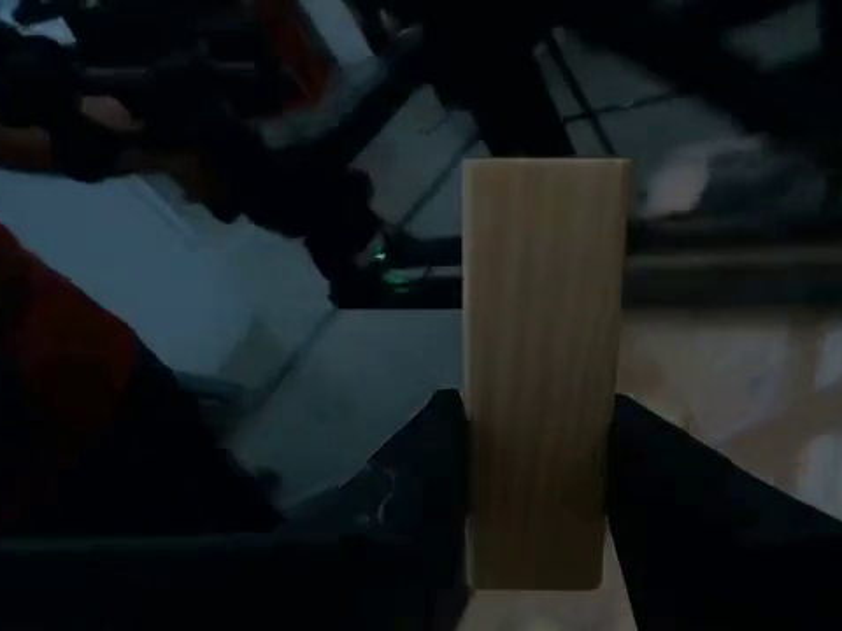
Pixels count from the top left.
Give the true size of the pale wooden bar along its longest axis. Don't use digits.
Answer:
Three inches.
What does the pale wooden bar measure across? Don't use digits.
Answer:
One inch.
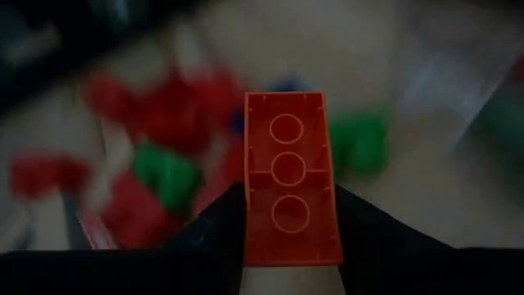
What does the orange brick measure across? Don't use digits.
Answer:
One inch.
